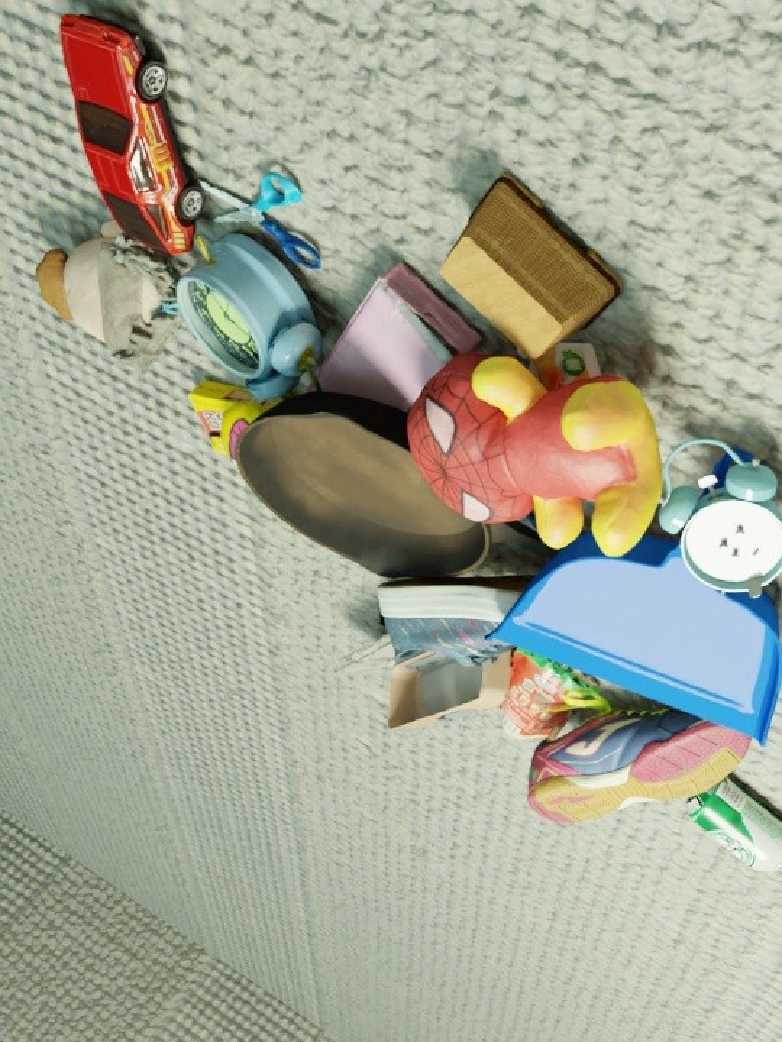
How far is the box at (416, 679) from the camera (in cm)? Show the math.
Edges: (341, 669), (505, 690)
Physical size parallel to the image plane: about 16.7 cm
Apparent size = sqrt((505 - 341)^2 + (690 - 669)^2) = 165 px
Focal length: about 1330 px
Depth = focal length * physical size / apparent size = 1330 * 16.7 / 165 = 134.6 cm
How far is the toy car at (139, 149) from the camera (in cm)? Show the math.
Edges: (100, 19), (171, 255)
Physical size parallel to the image plane: about 19.2 cm
Apparent size = sqrt((171 - 100)^2 + (255 - 19)^2) = 246 px
Depth = focal length * physical size / apparent size = 1330 * 19.2 / 246 = 103.8 cm
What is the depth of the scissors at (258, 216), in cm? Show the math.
Edges: (196, 250), (319, 250)
Physical size parallel to the image plane: about 9.7 cm
Apparent size = 319 - 196 = 123 px
Depth = focal length * physical size / apparent size = 1330 * 9.7 / 123 = 104.9 cm
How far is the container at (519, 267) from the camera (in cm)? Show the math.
Edges: (473, 211), (590, 323)
Physical size parallel to the image plane: about 11.0 cm
Apparent size = sqrt((590 - 473)^2 + (323 - 211)^2) = 162 px
Depth = focal length * physical size / apparent size = 1330 * 11.0 / 162 = 90.3 cm
